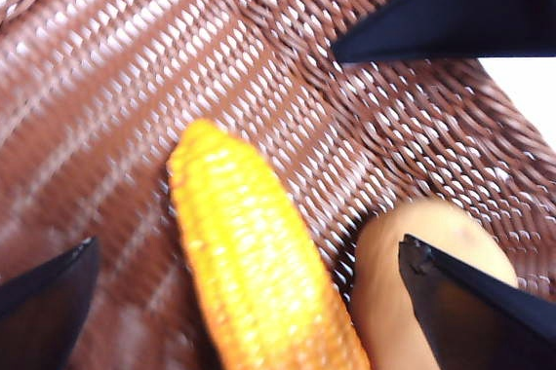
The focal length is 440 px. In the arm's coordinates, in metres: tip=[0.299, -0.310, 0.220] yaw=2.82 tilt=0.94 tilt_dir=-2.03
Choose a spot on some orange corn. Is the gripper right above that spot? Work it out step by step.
Orange corn: pixel (258, 277)
Going straight down, the gripper lands at: (239, 276)
Gap right in the picture ~ 0.006 m
Gap up in the picture ~ 0.000 m
Picture right, in the arm's axes = (cos(yaw), sin(yaw)) = (cos(2.82), sin(2.82)) = (-0.949, 0.316)
Picture up, in the arm's axes = (-sin(yaw), cos(yaw)) = (-0.316, -0.949)
Move = gap right * picture right + gap up * picture up = 0.006 * (-0.949, 0.316) + 0.000 * (-0.316, -0.949) = (-0.006, 0.002) m
Goal = tip + move = (0.299, -0.310) + (-0.006, 0.002) = (0.293, -0.308) m
Length of the move = sqrt((-0.006)**2 + 0.002**2) = 0.006 m
Lined up (within 0.02 m)? 0.006 < 0.02, so yes
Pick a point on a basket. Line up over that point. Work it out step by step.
Basket: pixel (126, 74)
Going straight down, the gripper lands at: (239, 276)
Gap right in the picture ~ -0.051 m
Gap up in the picture ~ 0.090 m
Picture right, in the arm's axes = (cos(yaw), sin(yaw)) = (cos(2.82), sin(2.82)) = (-0.949, 0.316)
Picture up, in the arm's axes = (-sin(yaw), cos(yaw)) = (-0.316, -0.949)
Move = gap right * picture right + gap up * picture up = -0.051 * (-0.949, 0.316) + 0.090 * (-0.316, -0.949) = (0.020, -0.102) m
Goal = tip + move = (0.299, -0.310) + (0.020, -0.102) = (0.319, -0.412) m
Length of the move = sqrt(0.020**2 + (-0.102)**2) = 0.104 m
Lined up before moving (within 0.02 m)? 0.104 >= 0.02, so no
